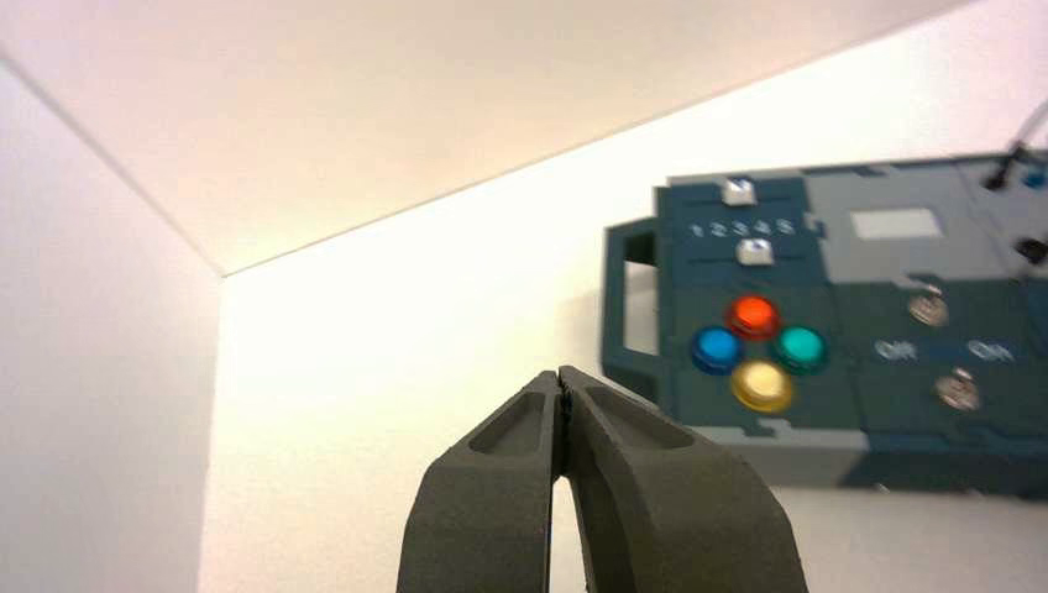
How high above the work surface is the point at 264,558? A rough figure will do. 0 cm.
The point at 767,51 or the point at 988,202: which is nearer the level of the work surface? The point at 767,51.
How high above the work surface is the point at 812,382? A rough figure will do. 8 cm.
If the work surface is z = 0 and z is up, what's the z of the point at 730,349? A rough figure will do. 9 cm.
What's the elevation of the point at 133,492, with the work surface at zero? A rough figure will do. 7 cm.
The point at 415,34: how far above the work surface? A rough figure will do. 17 cm.
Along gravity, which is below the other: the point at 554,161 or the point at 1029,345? The point at 554,161.
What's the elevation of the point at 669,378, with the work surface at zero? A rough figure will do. 8 cm.
